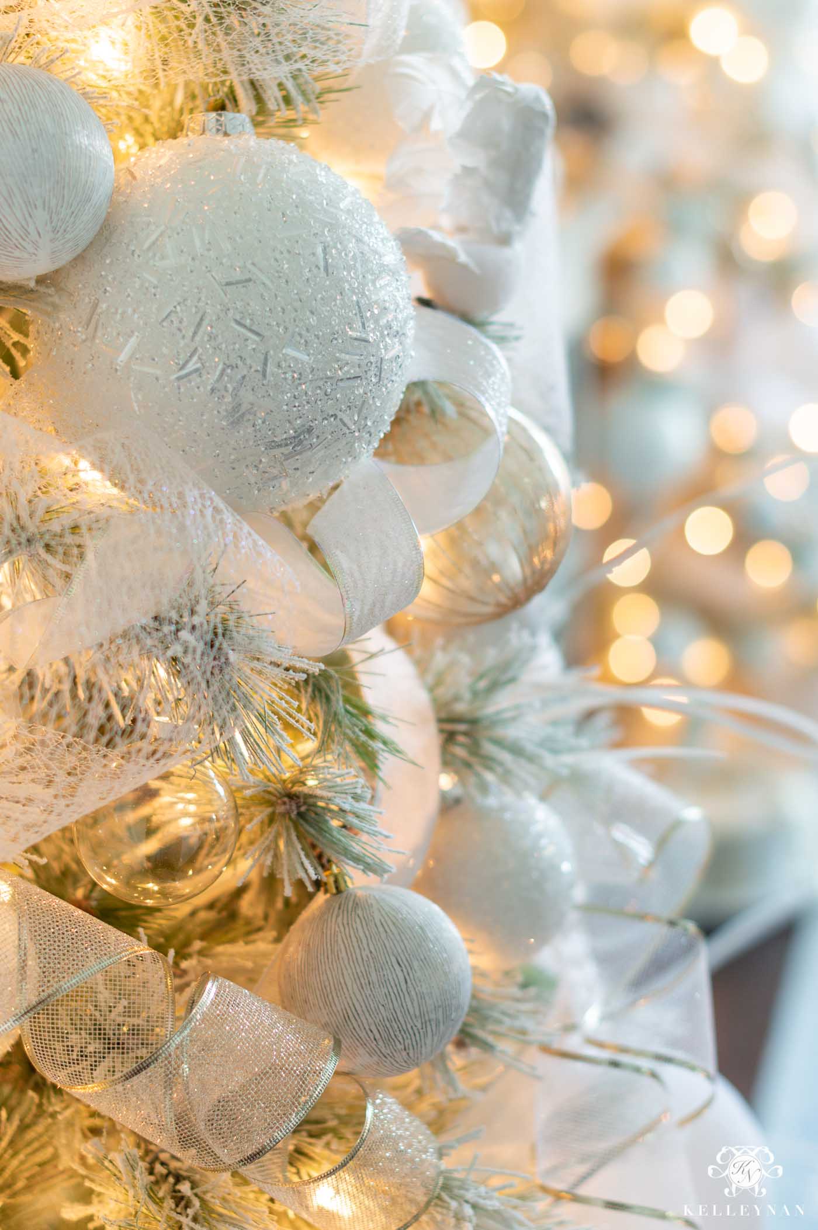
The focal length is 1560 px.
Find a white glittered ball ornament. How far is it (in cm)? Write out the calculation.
Pixel: (234, 316)
Opposite edges: (115, 198), (370, 449)
Size in the image = √((370 - 115)² + (449 - 198)²) = 358 px
Actual size ≈ 12.7 cm
Distance from the camera = focal length · actual size / size in the image = 1560 · 12.7 / 358 = 55.3 cm
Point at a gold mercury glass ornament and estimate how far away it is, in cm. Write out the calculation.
Pixel: (497, 525)
Opposite edges: (453, 390), (505, 614)
Size in the image = √((505 - 453)² + (614 - 390)²) = 230 px
Actual size ≈ 10.3 cm
Distance from the camera = focal length · actual size / size in the image = 1560 · 10.3 / 230 = 69.9 cm
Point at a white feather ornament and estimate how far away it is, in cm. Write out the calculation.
Pixel: (377, 976)
Opposite edges: (300, 917), (453, 1035)
Size in the image = √((453 - 300)² + (1035 - 917)²) = 193 px
Actual size ≈ 7.6 cm
Distance from the camera = focal length · actual size / size in the image = 1560 · 7.6 / 193 = 61.4 cm
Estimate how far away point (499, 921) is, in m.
0.742
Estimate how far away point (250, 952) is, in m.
0.690
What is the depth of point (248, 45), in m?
0.579
